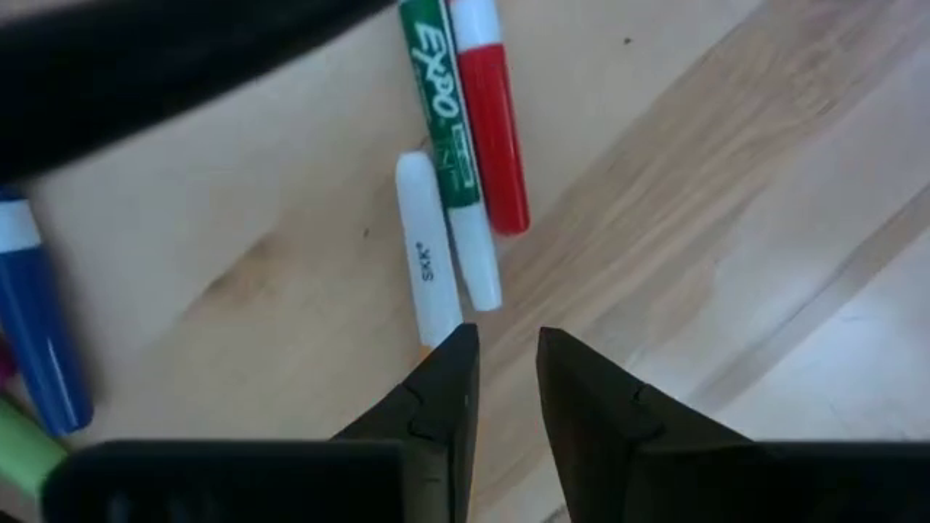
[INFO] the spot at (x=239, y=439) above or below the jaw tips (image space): Below.
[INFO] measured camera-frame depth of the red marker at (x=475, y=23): 11 centimeters.
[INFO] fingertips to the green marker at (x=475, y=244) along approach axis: 2 centimeters.
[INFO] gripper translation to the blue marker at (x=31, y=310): Left by 11 centimeters, up by 1 centimeter, forward by 0 centimeters.
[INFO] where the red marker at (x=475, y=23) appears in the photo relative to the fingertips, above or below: Above.
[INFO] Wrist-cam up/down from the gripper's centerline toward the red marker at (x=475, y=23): Up.
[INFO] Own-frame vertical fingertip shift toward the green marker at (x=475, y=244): Up.
